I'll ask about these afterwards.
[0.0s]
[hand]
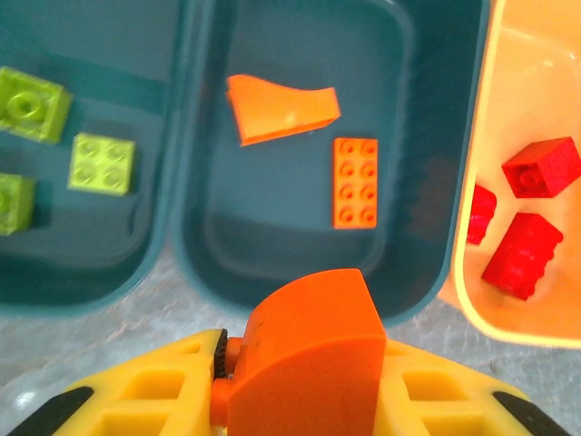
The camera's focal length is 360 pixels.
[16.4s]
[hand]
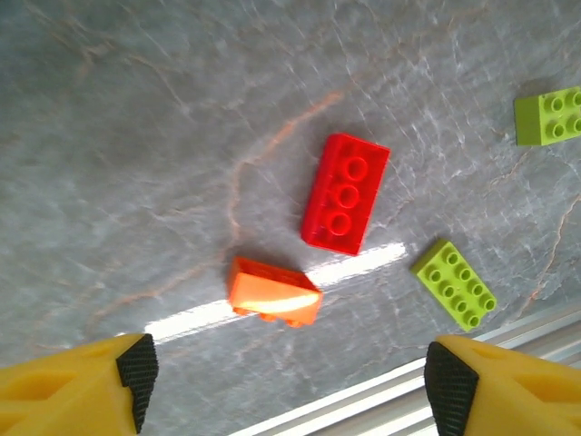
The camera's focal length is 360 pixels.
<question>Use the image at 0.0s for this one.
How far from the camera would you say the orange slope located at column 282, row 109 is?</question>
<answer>From where the picture was taken, the orange slope located at column 282, row 109 is about 9 inches away.</answer>
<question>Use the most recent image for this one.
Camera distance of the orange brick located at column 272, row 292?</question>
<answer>The picture puts the orange brick located at column 272, row 292 at a depth of 7 inches.</answer>
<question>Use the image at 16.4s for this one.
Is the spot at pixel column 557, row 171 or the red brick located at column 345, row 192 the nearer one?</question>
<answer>The spot at pixel column 557, row 171 and the red brick located at column 345, row 192 differ in depth, and the closer of them is the red brick located at column 345, row 192.</answer>
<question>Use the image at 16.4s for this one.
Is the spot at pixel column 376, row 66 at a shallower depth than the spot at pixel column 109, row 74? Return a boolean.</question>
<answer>False</answer>
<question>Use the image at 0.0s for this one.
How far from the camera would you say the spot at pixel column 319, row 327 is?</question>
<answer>Relative to the camera, the spot at pixel column 319, row 327 sits at a depth of 3 inches.</answer>
